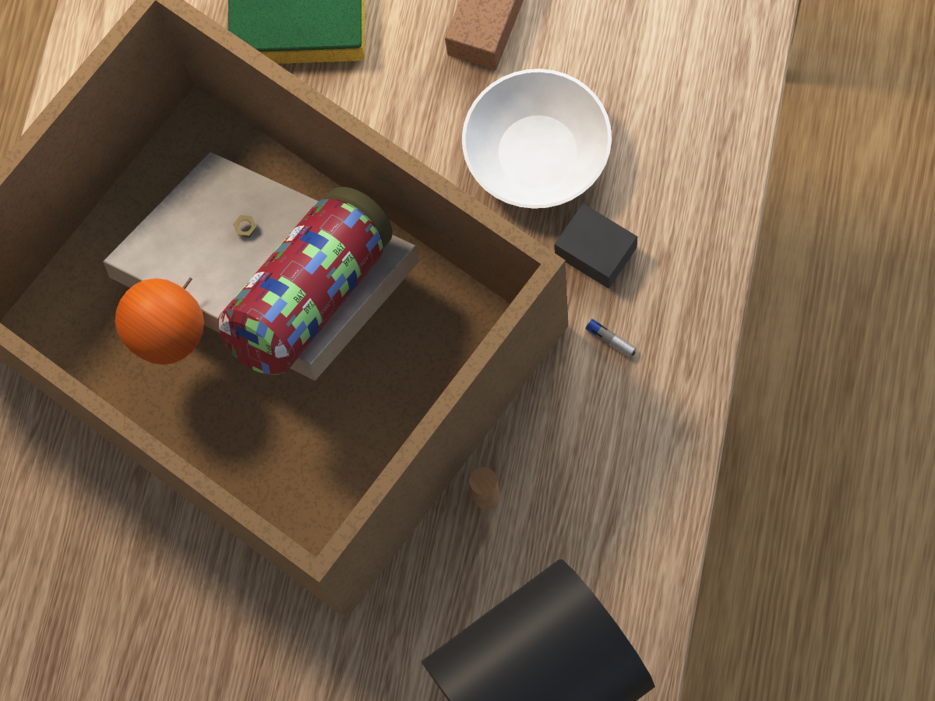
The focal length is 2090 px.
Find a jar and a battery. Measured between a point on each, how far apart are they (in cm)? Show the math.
Jar: at (305, 281), depth ≈ 157.2 cm
Battery: at (611, 338), depth ≈ 170.7 cm
Difference in the image plane ≈ 24.3 cm
Depth difference = 170.7 − 157.2 = 13.5 cm
Distance = √(difference in the image plane² + depth difference²) = √(24.3² + 13.5²) = 27.8 cm
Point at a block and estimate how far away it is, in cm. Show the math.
Position in the image: (596, 245)
Opposite edges: (566, 227), (625, 263)
Apparent span = √((625 − 566)² + (263 − 227)²) = 69 px
True span ≈ 5.7 cm
Depth = focal length × true span ÷ apparent span = 2090 × 5.7 ÷ 69 = 172.7 cm
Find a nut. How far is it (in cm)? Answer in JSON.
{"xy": [245, 219], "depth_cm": 168.9}
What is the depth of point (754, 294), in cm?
242.0
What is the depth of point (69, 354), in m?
1.739
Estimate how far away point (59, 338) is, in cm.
174.3
